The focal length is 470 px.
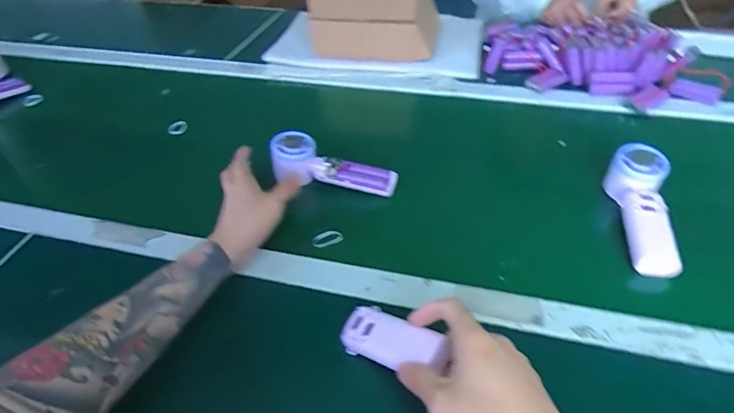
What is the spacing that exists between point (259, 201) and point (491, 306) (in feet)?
0.889

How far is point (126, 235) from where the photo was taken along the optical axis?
22.06 inches

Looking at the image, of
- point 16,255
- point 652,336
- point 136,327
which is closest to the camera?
point 136,327

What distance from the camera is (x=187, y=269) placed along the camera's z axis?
437 millimetres

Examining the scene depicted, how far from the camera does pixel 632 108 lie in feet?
2.364

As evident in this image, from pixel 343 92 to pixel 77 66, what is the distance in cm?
56.4

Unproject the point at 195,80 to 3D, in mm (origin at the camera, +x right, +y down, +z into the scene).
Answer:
(-342, -252, 931)

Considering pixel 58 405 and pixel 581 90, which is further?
pixel 581 90

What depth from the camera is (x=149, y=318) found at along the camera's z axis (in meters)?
0.399

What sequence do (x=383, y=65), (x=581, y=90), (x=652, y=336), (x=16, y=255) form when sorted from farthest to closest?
(x=383, y=65) > (x=581, y=90) > (x=16, y=255) > (x=652, y=336)

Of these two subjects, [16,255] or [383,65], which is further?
[383,65]

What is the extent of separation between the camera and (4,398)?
316 mm

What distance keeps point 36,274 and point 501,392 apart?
547 millimetres

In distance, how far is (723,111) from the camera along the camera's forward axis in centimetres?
71.4

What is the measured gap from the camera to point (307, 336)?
76.6cm

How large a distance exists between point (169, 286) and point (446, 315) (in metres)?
0.251

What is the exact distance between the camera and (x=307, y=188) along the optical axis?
2.097ft

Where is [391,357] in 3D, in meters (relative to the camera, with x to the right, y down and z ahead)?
(0.021, 0.130, 0.402)

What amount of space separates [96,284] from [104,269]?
0.91 inches

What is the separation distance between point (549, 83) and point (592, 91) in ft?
0.228

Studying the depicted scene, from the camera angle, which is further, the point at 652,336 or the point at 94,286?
the point at 94,286

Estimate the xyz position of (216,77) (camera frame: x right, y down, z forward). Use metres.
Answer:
(-0.297, -0.254, 0.920)

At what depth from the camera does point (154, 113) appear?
966mm
